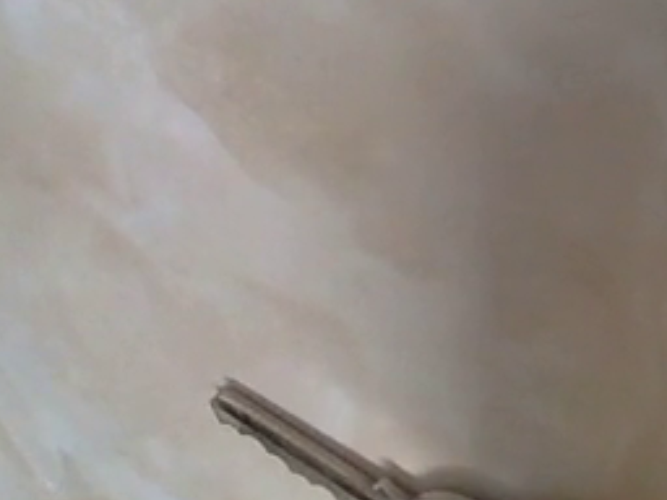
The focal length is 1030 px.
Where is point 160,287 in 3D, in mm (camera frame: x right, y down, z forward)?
(-18, 4, 118)

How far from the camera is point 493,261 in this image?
0.087 meters

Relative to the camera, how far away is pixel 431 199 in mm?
89

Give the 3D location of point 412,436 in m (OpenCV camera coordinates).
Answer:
(0.008, 0.018, 0.102)

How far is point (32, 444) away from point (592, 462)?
0.287 ft

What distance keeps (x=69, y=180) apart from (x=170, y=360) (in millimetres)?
23

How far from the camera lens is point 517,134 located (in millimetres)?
81

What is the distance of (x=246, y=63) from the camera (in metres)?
0.097

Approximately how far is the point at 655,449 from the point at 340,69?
4.2cm

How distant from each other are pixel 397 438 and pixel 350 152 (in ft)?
0.098

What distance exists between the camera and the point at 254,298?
10.9 cm

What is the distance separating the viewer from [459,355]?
9.4 centimetres

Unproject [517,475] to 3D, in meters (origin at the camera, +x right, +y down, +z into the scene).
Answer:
(0.017, 0.021, 0.096)

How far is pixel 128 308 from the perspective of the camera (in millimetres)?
123

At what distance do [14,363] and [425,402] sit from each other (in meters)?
0.067

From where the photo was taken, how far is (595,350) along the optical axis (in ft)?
0.277

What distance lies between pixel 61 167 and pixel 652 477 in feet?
0.239

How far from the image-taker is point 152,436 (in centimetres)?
13.1
